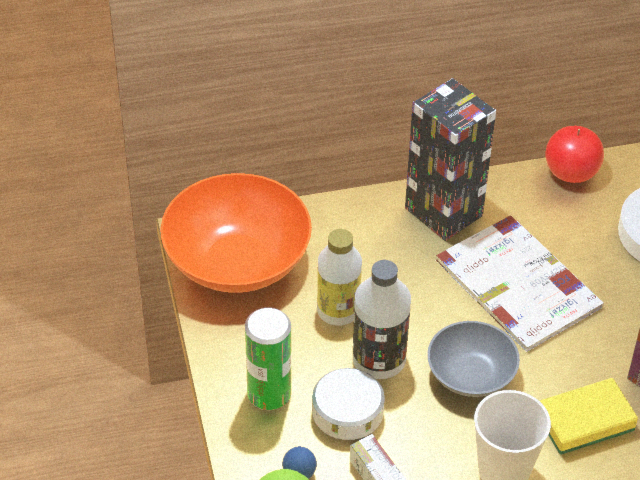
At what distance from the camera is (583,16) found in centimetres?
243.7

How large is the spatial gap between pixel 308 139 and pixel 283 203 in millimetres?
412

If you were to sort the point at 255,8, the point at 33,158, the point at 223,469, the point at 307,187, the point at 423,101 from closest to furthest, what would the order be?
the point at 223,469, the point at 423,101, the point at 255,8, the point at 307,187, the point at 33,158

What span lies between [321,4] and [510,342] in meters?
0.614

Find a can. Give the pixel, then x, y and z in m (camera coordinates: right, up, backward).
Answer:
(348, 404), at (0.033, -0.192, -1.895)

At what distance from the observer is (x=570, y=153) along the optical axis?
2.138 meters

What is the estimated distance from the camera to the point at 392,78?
8.014 feet

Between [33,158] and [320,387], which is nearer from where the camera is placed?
[320,387]

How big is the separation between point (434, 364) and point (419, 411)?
0.203 feet

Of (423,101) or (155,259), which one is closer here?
(423,101)

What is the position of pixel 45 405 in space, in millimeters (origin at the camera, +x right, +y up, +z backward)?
(-477, -288, -2829)

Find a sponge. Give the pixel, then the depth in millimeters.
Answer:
(588, 416), 1899 millimeters

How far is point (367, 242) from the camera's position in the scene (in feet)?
6.929

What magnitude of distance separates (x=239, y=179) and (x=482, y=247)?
32.6 centimetres

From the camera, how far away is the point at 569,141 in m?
2.142

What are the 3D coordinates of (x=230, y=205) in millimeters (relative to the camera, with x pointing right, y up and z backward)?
(-117, 45, -2121)

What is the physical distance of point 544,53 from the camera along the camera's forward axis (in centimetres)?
247.6

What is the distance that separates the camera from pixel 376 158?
256.4 cm

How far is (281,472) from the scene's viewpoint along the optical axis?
1.795 meters
